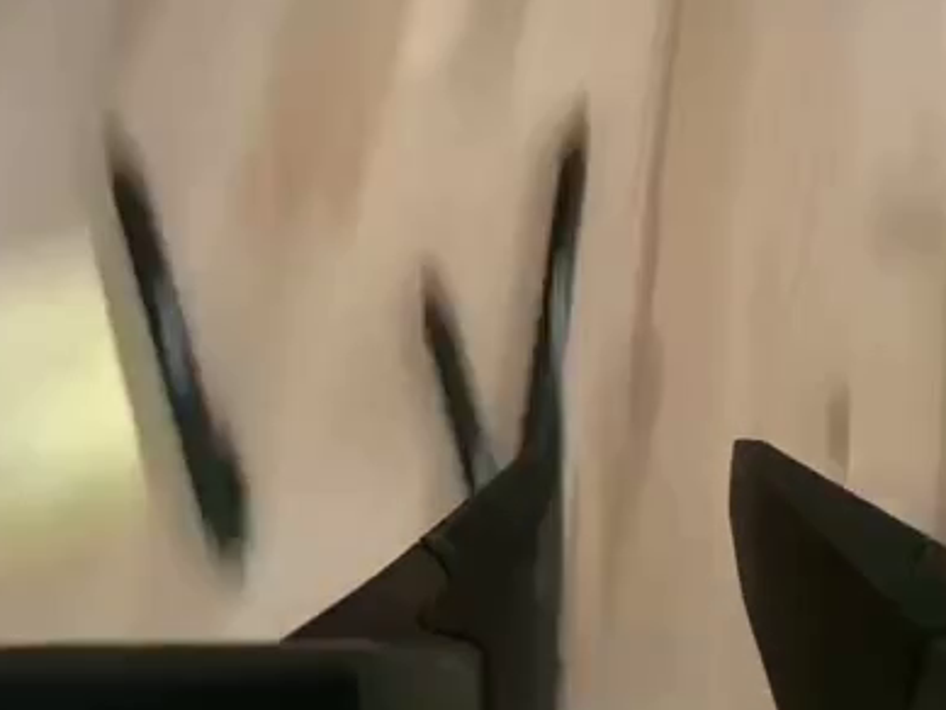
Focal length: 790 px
Distance from the end of the fingers to the crossed pens near [550, 305], please.
about 168 mm
